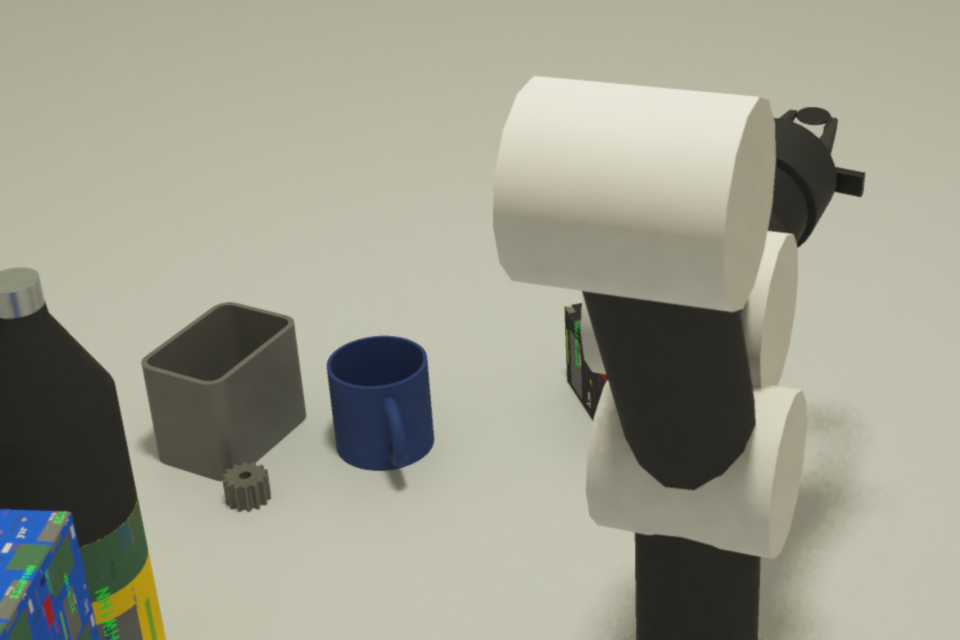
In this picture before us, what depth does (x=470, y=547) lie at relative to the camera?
118.4cm

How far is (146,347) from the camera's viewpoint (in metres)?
1.459

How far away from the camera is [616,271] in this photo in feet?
2.299

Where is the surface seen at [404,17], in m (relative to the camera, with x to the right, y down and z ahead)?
(-0.100, -0.399, 2.171)

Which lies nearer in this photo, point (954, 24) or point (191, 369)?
point (191, 369)

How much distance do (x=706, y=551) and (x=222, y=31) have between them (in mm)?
1432

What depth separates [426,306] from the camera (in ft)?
4.903

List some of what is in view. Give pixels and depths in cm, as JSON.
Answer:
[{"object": "bin", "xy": [231, 403], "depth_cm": 124.8}, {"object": "gear", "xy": [246, 487], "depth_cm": 122.7}]

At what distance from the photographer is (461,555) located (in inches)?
46.34

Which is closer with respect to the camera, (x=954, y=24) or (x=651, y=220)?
(x=651, y=220)

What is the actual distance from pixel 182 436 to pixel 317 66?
0.864m

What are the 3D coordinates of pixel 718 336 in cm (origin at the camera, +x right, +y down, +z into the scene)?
(11.2, 0.8, 77.6)

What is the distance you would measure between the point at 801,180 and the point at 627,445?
21.9 cm

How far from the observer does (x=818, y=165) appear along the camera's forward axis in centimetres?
101.2

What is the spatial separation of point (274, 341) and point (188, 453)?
0.358 feet

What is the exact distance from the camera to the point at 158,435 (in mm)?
1286

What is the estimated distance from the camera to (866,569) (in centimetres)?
113.8

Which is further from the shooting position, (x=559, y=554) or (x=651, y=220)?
(x=559, y=554)
